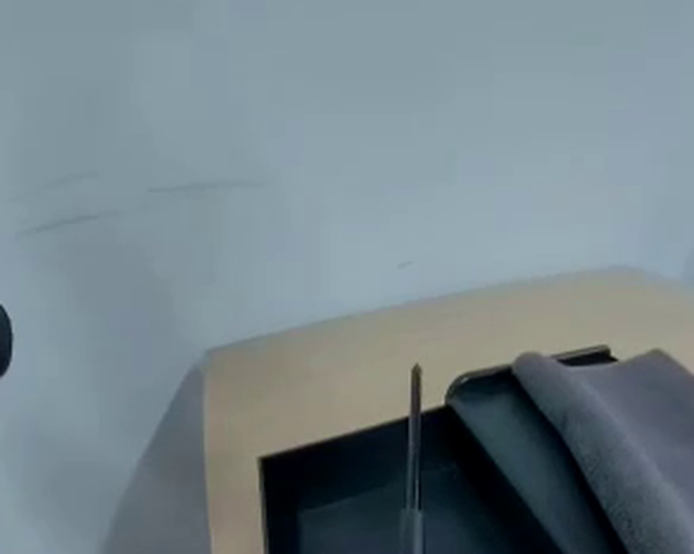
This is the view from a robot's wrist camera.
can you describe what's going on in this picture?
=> a light wood-coloured piece with a dark recessed area sits against a pale bluish surface that has a few scuff marks. a soft grey cloth is draped over a black edge on the right, and a thin metal rod with a pointed tip sticks up near the middle.
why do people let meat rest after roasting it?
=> resting helps the meat hold onto its juices when you slice it.
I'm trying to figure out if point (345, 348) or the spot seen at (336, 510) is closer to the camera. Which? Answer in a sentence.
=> It looks like the spot seen at (336, 510) is nearer.
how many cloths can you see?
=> there's just one cloth in view.
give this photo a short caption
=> grey cloth draped over a dark compartment
